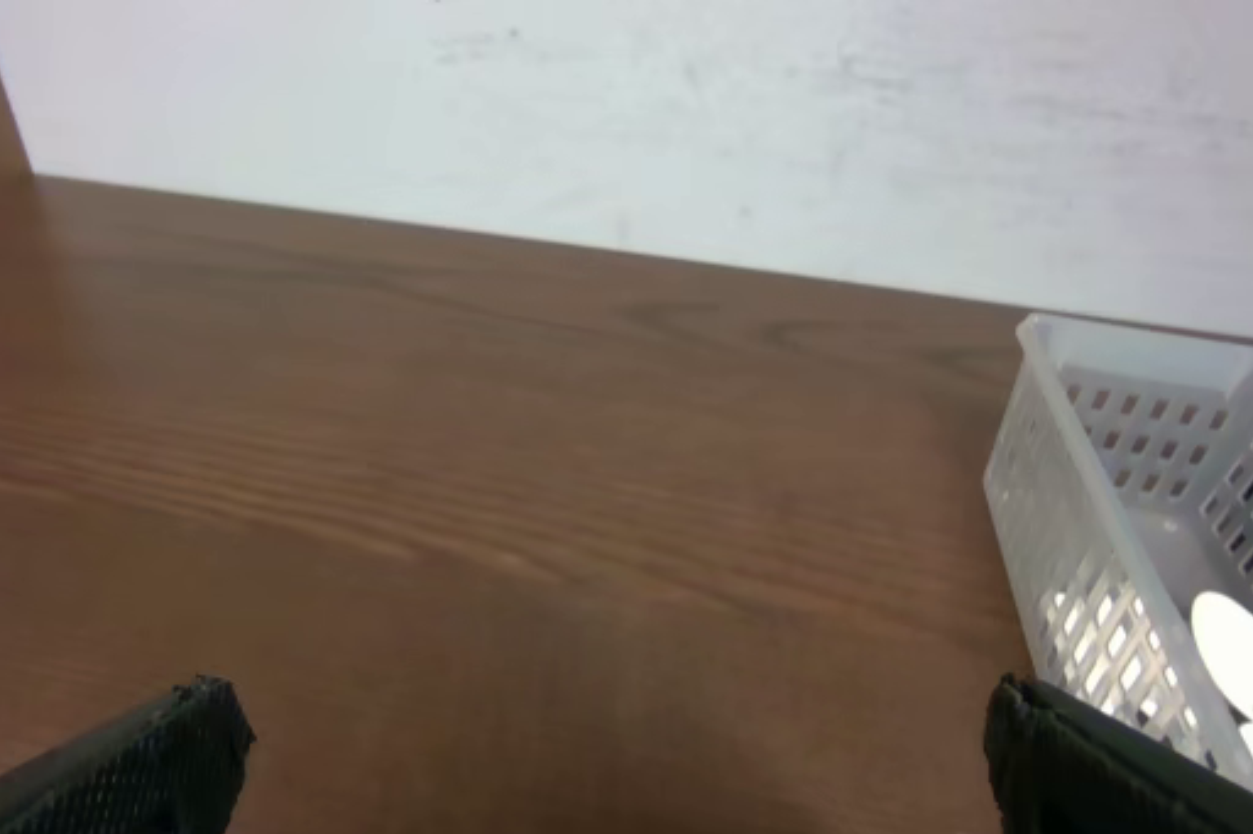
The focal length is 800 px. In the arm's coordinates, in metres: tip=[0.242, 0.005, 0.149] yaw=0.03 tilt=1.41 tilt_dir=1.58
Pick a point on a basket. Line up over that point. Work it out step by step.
Basket: pixel (1185, 475)
Where the gripper would land: below the picture
Gap right in the picture ≈ 0.299 m
Gap up in the picture ≈ 0.246 m
Picture right, in the arm's axes = (cos(yaw), sin(yaw)) = (cos(0.03), sin(0.03)) = (1.000, 0.030)
Picture up, in the arm's axes = (-sin(yaw), cos(yaw)) = (-0.030, 1.000)
Move = gap right * picture right + gap up * picture up = 0.299 * (1.000, 0.030) + 0.246 * (-0.030, 1.000) = (0.292, 0.255) m
New position = tip + move = (0.242, 0.005) + (0.292, 0.255) = (0.534, 0.260) m
Length of the move = sqrt(0.292^2 + 0.255^2) = 0.388 m
Already lined up (within 0.02 m)? 0.388 >= 0.02, so no
